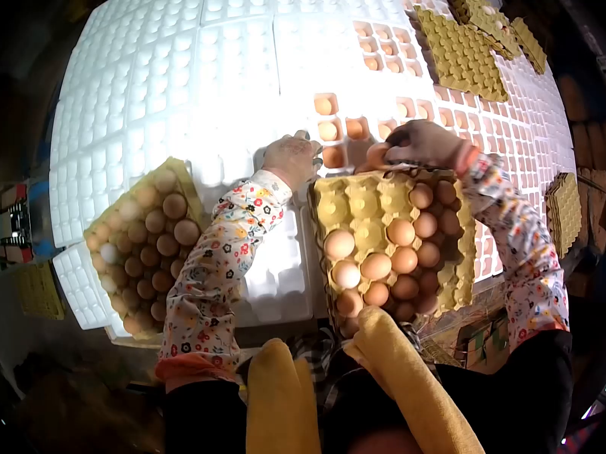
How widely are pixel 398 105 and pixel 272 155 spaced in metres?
0.348

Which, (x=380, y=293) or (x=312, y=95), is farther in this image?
(x=312, y=95)

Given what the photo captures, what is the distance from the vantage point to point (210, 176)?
16.62 inches

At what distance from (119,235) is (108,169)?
0.190m

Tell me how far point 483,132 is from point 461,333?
175.4cm

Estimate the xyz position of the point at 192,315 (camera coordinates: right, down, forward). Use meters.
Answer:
(-0.108, 0.086, 0.197)

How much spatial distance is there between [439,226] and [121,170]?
645mm

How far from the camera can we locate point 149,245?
340mm

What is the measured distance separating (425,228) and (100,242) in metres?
0.593

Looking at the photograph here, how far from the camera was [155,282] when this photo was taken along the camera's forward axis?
0.339 meters

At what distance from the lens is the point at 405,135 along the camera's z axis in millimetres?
293

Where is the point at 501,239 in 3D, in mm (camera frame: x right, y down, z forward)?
(247, 14, 211)

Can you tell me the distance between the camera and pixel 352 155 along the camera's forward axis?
17.36 inches

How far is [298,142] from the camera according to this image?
0.332 metres

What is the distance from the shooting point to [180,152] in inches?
16.03

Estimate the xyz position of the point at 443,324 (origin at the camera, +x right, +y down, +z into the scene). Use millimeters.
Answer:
(1100, 761, 1469)

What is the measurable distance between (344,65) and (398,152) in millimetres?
296

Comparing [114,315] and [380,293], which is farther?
[114,315]

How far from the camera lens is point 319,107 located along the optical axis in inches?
17.87

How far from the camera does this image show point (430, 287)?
1.123 ft

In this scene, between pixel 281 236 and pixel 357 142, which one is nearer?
pixel 357 142
